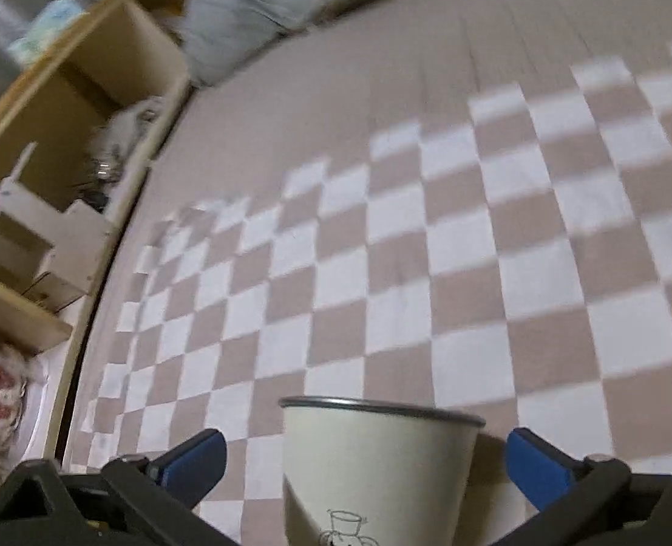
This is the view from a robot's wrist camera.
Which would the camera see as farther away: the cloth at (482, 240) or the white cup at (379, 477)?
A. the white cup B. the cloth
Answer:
B.
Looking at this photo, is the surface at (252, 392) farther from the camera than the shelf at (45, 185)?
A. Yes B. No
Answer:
B.
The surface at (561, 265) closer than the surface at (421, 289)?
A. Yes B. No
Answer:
A.
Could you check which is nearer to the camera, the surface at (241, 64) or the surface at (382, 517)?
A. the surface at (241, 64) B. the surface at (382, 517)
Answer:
B.
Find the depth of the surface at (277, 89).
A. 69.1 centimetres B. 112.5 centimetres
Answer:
A.
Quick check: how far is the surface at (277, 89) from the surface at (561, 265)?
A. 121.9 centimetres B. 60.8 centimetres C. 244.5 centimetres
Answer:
B.
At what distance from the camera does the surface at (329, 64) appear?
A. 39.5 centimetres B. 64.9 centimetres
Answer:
B.
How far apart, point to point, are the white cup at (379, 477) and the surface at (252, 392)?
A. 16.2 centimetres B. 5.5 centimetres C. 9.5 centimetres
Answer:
A.
